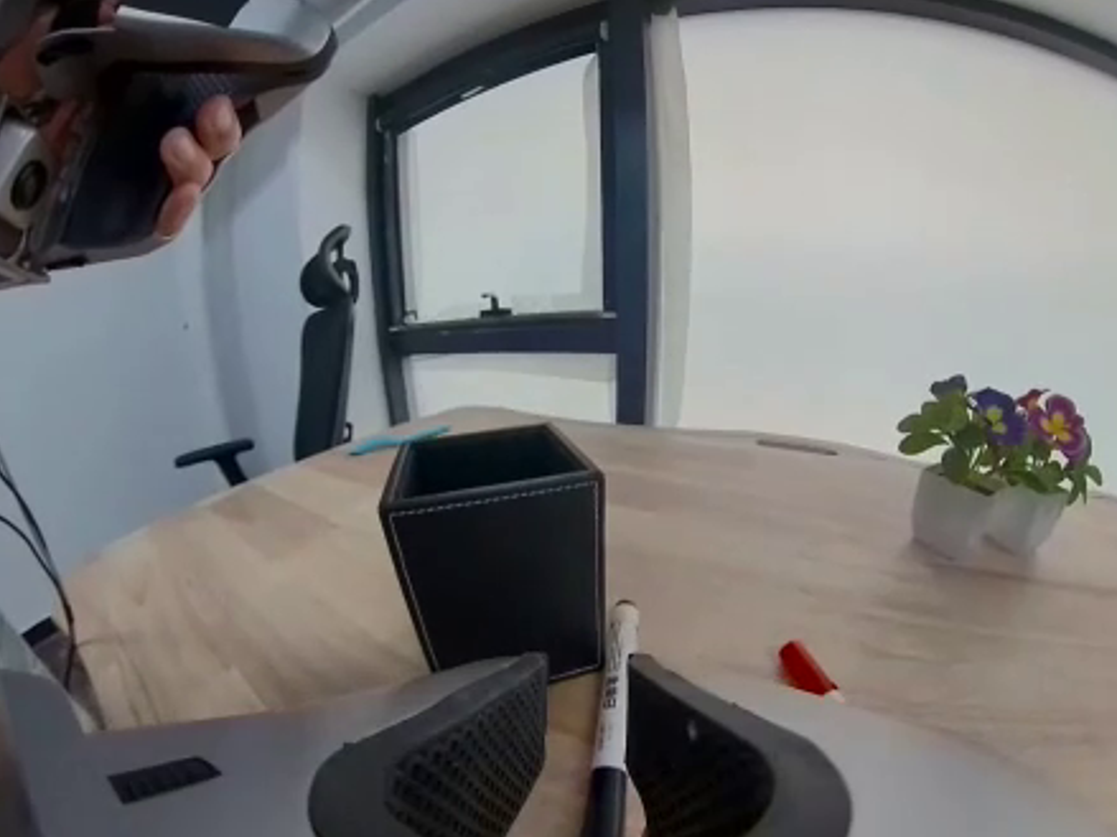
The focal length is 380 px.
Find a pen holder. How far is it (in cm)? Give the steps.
Position in the image: (494, 517)
Opposite edges: (393, 552), (601, 552)
Apparent size = 601 − 393 = 208 px
True size ≈ 8.4 cm
Distance from the camera = focal length × true size ÷ apparent size = 380 × 8.4 ÷ 208 = 15.3 cm
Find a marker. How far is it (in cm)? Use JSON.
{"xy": [606, 782], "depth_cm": 12.4}
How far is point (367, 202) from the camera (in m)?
1.040
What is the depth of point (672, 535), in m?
0.320
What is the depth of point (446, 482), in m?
0.210
